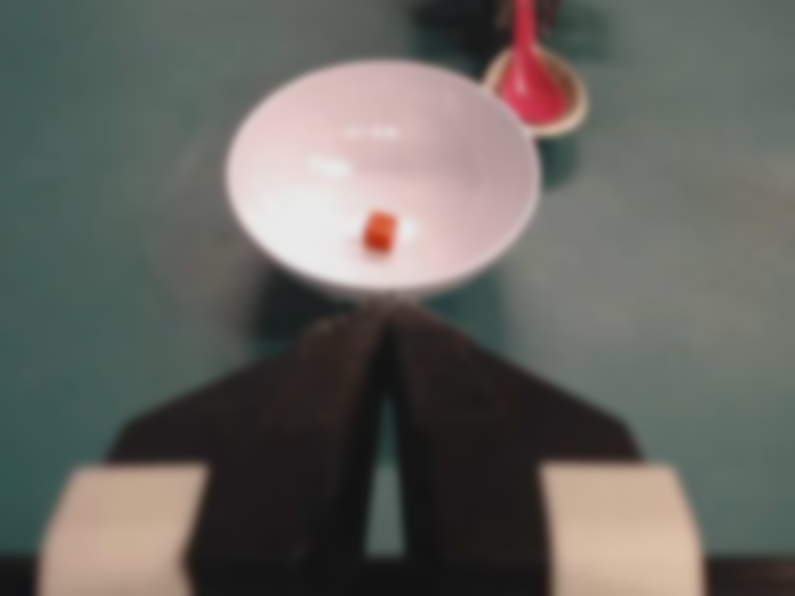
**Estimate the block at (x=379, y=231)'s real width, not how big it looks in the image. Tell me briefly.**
The real width of the block at (x=379, y=231) is roughly 0.7 in.

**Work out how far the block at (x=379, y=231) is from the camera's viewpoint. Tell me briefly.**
The block at (x=379, y=231) lies at roughly 16.1 in from the camera.

